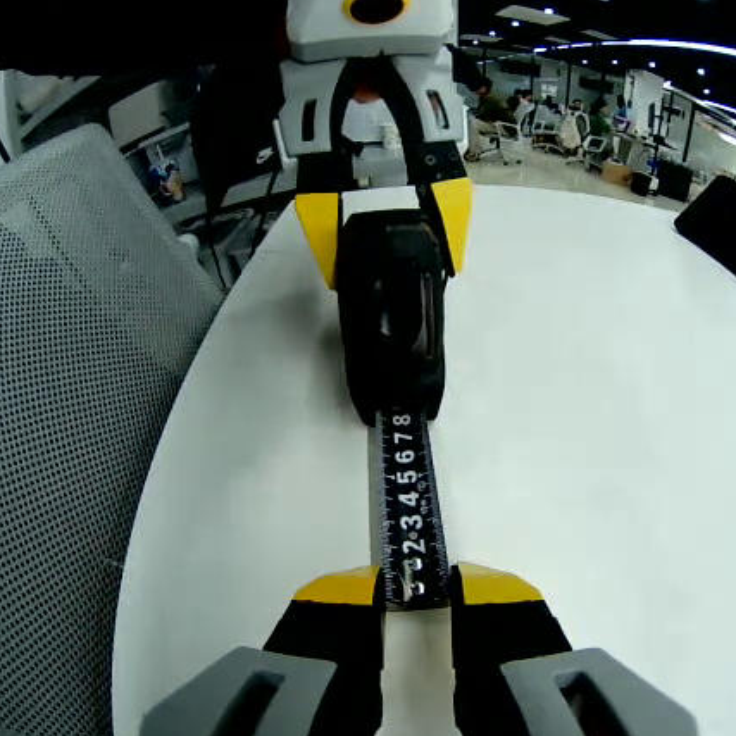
How much jaw opening does the black tape measure require? In mm, please. Leave out the unit.
22
Depth reading at the black tape measure? In mm, please. Leave out the unit.
126
